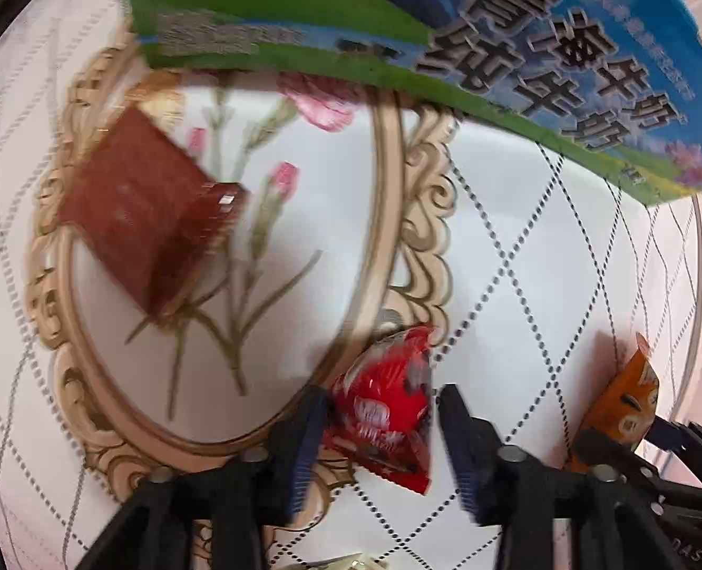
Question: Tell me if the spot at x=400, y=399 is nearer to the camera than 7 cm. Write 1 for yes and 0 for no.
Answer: 0

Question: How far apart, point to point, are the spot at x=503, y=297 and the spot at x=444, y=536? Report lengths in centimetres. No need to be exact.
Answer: 13

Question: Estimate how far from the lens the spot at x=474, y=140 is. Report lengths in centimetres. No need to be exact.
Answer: 12

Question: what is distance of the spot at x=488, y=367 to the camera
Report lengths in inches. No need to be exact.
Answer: 5

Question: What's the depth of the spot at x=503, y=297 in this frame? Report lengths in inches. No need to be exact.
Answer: 5

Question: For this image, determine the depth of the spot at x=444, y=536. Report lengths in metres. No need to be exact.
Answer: 0.13

